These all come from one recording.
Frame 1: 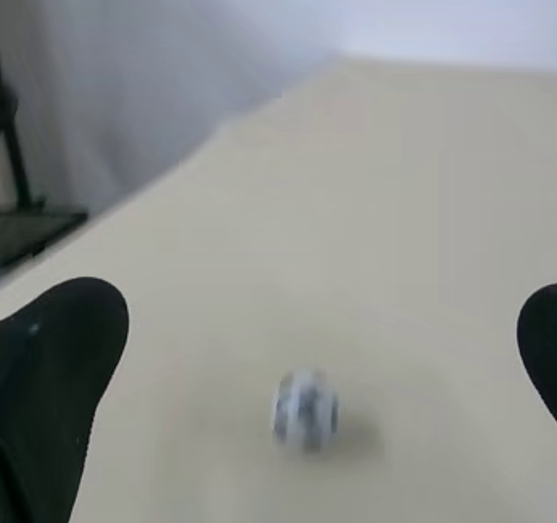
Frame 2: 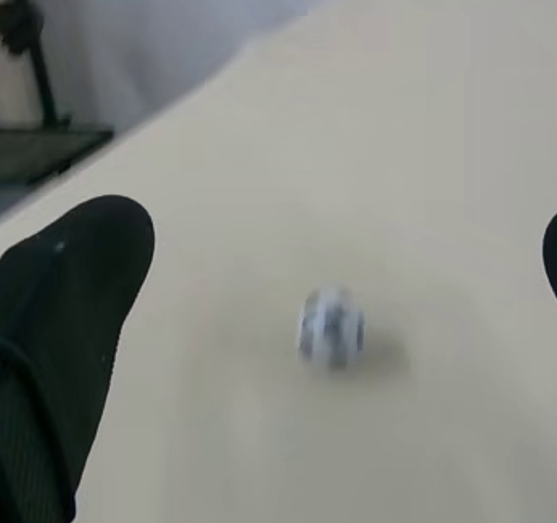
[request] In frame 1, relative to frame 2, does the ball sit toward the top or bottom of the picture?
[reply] bottom
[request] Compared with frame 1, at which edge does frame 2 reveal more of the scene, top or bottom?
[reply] bottom
